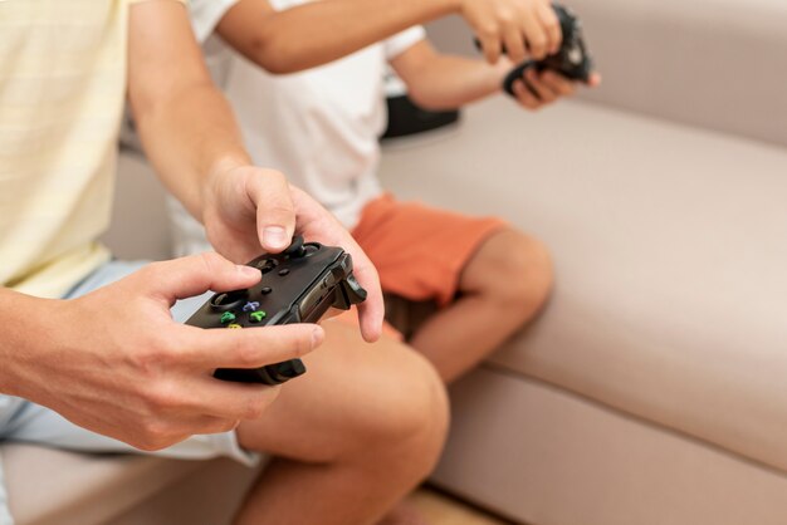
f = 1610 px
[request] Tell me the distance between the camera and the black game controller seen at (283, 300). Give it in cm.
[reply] 100.6 centimetres
